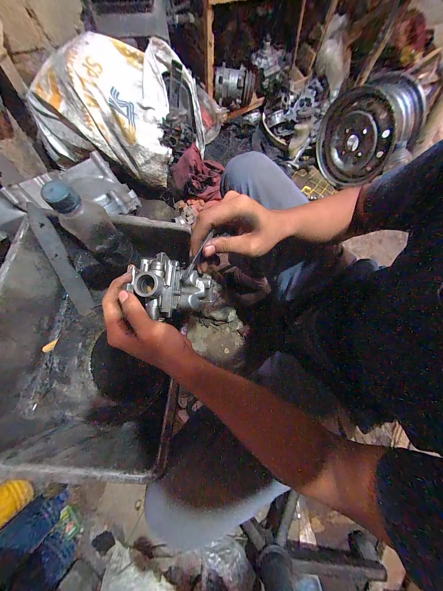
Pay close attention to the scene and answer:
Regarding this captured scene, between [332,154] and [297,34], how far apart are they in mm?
568

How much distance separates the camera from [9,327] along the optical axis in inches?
12.81

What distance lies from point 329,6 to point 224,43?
1.530ft

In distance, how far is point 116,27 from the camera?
75.4cm

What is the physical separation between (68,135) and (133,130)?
0.826 feet

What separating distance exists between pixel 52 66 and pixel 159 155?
1.335ft

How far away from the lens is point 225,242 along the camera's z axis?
9.18 inches

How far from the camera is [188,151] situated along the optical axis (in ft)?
2.45

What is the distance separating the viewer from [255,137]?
3.336ft

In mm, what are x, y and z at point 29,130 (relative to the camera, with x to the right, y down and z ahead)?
(-802, -687, 816)

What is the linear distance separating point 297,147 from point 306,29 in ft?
1.60

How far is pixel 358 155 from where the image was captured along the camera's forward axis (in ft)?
2.77

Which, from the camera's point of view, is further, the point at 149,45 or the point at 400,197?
the point at 149,45

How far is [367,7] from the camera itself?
865mm

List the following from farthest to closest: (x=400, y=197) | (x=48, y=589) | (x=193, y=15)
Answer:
(x=193, y=15) > (x=48, y=589) > (x=400, y=197)

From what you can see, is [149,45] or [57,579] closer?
[57,579]

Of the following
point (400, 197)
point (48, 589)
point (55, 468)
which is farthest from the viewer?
point (48, 589)

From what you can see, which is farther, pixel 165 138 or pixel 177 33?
pixel 177 33

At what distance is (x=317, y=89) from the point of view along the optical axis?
97.0 cm

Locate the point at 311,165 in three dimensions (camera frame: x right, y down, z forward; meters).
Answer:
(0.454, -0.656, 0.986)

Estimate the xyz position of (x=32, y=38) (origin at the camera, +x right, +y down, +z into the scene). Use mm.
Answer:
(-785, -1066, 811)

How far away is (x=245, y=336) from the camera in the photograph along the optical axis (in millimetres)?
782

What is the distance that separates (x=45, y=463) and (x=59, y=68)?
1.07 metres
